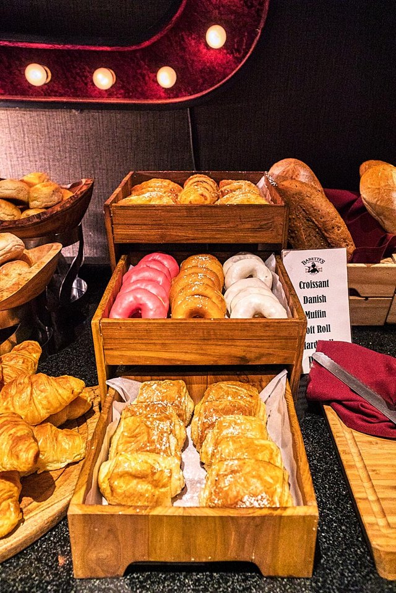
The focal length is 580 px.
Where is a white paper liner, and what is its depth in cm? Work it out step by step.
Position in the image: (191, 451)
Edge pixels: (100, 451), (289, 435)
Span in pixels = sqrt((289 - 100)^2 + (451 - 435)^2) = 190 px
True span: about 25.1 cm
Distance = focal length * true span / span in pixels = 580 * 25.1 / 190 = 76.6 cm
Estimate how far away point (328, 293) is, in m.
1.004
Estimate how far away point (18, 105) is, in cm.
123.2
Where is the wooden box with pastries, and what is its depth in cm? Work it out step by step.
Position in the image: (196, 522)
Edge pixels: (68, 513), (315, 498)
Span in pixels = sqrt((315 - 68)^2 + (513 - 498)^2) = 247 px
True span: about 26.8 cm
Distance = focal length * true span / span in pixels = 580 * 26.8 / 247 = 62.9 cm
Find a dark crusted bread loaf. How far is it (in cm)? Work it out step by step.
Position in the image: (313, 218)
Edge pixels: (281, 181), (348, 260)
Span in pixels = sqrt((348 - 281)^2 + (260 - 181)^2) = 104 px
True span: about 18.9 cm
Distance = focal length * true span / span in pixels = 580 * 18.9 / 104 = 105.4 cm
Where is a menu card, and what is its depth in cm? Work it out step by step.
Position in the image: (320, 294)
Edge pixels: (308, 371), (315, 249)
Span in pixels = sqrt((315 - 308)^2 + (371 - 249)^2) = 122 px
True span: about 21.1 cm
Distance = focal length * true span / span in pixels = 580 * 21.1 / 122 = 100.3 cm
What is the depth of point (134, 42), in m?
1.184
